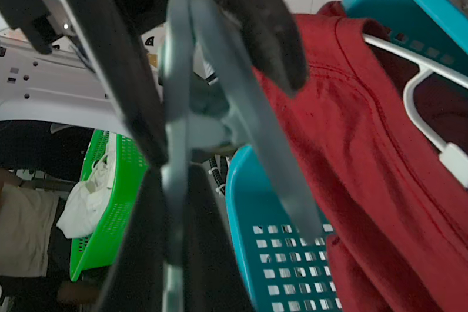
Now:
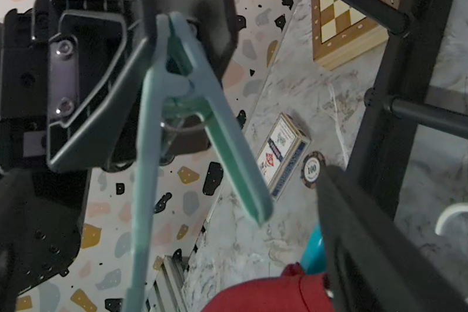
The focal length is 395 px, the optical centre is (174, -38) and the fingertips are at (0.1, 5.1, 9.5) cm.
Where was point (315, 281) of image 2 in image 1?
[353, 25]
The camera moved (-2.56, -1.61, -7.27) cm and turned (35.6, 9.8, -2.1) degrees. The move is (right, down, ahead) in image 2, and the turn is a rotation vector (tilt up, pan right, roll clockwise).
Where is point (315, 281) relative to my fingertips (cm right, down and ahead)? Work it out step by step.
Same point in image 1: (353, 25)
Lens distortion: small, but non-square pixels can throw off triangulation
Depth by eye ≈ 27.1 cm
Right of the camera ≈ 9.7 cm
Down from the camera ≈ 20.4 cm
From the fingertips = (right, down, depth) - fingertips = (9.7, 20.4, 27.1) - (0.1, 5.1, 9.5) = (9.6, 15.3, 17.6) cm
Between the fingers? no
